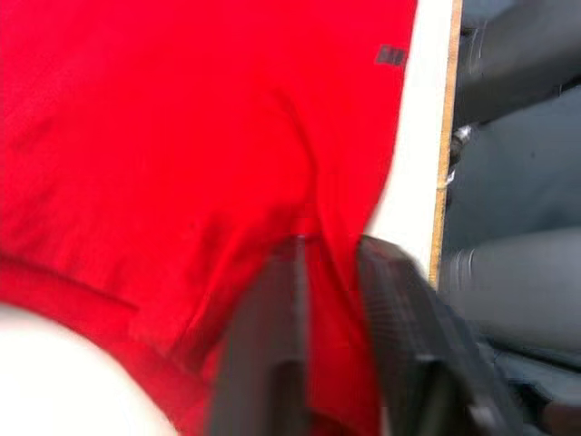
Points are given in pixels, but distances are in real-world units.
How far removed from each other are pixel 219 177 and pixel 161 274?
1.28 inches

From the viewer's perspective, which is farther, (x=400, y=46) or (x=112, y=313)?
(x=400, y=46)

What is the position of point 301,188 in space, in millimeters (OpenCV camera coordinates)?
(3, -8, 101)

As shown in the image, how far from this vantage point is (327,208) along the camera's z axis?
0.097 meters

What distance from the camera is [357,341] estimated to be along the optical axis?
85 mm

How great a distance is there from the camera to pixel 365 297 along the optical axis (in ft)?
0.281

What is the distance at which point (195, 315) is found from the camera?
3.05 inches

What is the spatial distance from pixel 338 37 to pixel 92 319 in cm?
11.4

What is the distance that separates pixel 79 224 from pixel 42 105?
3.9 centimetres

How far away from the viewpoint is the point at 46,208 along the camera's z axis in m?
0.089

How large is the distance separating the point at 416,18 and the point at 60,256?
145 millimetres

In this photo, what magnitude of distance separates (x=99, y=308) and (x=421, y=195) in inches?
3.91

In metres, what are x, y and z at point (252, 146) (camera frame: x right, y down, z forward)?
(-0.012, -0.021, 0.109)

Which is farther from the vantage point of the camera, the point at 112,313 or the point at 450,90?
the point at 450,90

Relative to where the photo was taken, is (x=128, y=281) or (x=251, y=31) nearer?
(x=128, y=281)

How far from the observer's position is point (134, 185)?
0.096 m

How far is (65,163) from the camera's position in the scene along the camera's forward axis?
94 millimetres

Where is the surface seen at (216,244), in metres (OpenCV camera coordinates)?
(-0.018, 0.007, 0.087)

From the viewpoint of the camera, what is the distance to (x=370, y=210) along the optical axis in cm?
10.1

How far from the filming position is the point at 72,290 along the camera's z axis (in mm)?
86
